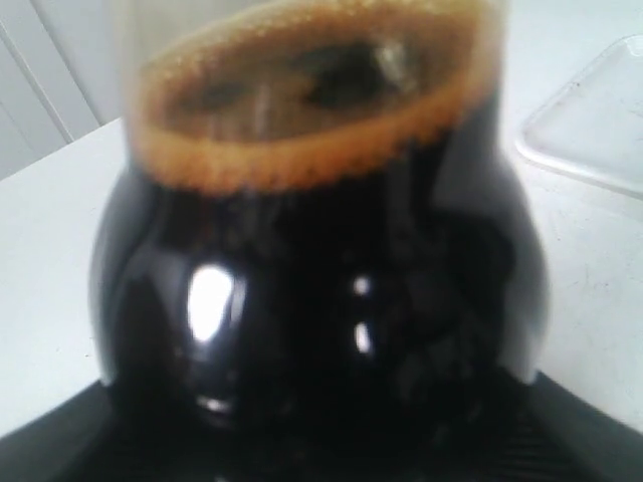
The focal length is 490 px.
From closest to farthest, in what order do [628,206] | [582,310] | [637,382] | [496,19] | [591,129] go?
[637,382]
[582,310]
[628,206]
[591,129]
[496,19]

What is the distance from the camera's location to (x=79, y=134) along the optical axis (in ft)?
3.421

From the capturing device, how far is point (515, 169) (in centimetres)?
34.0

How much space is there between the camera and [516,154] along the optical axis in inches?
13.84

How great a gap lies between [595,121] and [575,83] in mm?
59

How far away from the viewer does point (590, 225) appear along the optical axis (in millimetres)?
284

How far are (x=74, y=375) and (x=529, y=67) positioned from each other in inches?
16.74

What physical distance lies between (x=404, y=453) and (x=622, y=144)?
0.338 meters

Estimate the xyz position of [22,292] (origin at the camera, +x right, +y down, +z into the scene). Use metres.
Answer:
(-0.204, 0.051, 0.343)

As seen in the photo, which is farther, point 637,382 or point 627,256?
point 627,256

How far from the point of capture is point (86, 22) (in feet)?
3.083

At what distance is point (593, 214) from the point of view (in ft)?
0.950

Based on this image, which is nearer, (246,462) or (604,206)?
(246,462)

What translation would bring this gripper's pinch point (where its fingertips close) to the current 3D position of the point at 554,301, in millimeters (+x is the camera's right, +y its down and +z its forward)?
(115, 9, 128)

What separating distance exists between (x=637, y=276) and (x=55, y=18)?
999 millimetres

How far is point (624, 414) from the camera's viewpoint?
19.8cm

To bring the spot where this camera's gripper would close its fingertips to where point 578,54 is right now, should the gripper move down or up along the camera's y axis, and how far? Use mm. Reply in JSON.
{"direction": "up", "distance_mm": 179}

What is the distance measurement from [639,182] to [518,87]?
152 mm

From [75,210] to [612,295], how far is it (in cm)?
38.2

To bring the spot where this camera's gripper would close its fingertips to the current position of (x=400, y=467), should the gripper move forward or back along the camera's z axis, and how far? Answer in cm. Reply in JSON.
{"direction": "back", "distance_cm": 5.8}

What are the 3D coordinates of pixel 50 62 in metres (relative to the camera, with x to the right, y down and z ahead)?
(-0.509, -0.296, 0.945)

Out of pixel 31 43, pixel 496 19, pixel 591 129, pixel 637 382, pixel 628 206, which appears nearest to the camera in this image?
pixel 637 382

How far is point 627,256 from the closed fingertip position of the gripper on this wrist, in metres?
0.212

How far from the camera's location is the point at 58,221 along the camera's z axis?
40.1 cm

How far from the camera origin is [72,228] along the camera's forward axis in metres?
0.390

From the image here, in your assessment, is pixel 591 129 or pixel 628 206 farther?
pixel 591 129

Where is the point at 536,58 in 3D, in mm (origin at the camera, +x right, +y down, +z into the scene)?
(197, -146, 455)
